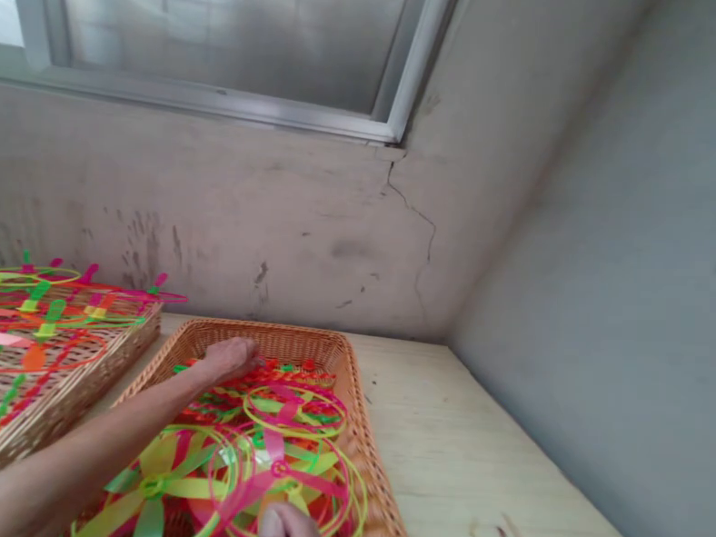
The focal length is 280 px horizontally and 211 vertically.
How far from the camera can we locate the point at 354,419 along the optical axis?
0.346m

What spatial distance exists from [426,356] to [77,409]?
66.6 cm

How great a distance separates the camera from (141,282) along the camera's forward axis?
21.68 inches

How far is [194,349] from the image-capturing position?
452mm

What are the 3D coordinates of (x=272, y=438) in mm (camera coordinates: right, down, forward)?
(-91, 243, 284)

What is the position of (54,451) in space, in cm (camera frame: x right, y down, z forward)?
(-18.6, 15.1, 13.4)

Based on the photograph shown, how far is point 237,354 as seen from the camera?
35.5 centimetres

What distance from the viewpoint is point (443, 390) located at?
1.887ft

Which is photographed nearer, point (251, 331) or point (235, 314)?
point (251, 331)

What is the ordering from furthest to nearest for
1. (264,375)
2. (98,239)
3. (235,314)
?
(235,314) > (98,239) > (264,375)

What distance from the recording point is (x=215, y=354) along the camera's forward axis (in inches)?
13.81

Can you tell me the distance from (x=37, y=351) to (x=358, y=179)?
0.592m

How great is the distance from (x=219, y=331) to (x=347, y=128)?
557mm

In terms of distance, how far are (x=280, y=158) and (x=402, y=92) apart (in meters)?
0.282

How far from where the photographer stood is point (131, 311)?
0.459 m

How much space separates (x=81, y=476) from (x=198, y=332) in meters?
0.338

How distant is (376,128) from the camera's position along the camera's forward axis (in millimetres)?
579

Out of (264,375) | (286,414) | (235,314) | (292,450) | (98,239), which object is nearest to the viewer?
(292,450)

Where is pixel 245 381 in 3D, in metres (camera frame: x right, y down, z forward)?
(-0.166, 0.223, 0.387)

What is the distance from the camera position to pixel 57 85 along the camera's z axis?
375 millimetres

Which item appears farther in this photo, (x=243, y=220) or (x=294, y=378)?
(x=243, y=220)

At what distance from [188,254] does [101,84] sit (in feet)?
1.296

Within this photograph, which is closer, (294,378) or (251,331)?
(294,378)
